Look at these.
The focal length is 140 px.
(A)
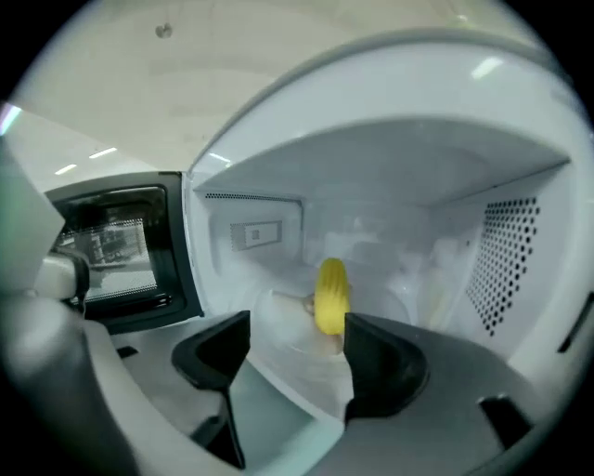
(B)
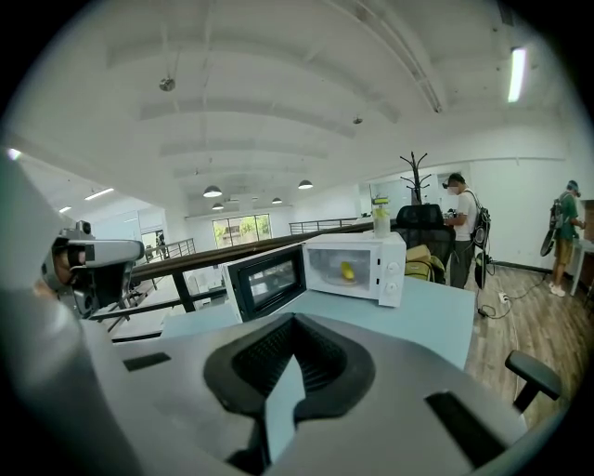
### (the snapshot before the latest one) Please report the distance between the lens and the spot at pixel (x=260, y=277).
27.0 centimetres, roughly.

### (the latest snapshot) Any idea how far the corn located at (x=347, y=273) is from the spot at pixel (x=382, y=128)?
Approximately 441.7 centimetres.

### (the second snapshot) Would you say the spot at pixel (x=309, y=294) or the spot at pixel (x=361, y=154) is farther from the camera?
The spot at pixel (x=361, y=154) is more distant.

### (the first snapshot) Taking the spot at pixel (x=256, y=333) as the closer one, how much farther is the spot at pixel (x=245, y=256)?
Depth difference is 11.6 centimetres.

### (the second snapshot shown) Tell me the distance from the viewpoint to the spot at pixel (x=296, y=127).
Somewhere near 301.0 centimetres.

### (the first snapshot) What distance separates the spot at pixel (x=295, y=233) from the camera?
Approximately 36.8 centimetres.

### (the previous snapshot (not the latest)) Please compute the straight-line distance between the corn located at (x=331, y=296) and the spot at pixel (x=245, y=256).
Roughly 17.8 centimetres in a straight line.

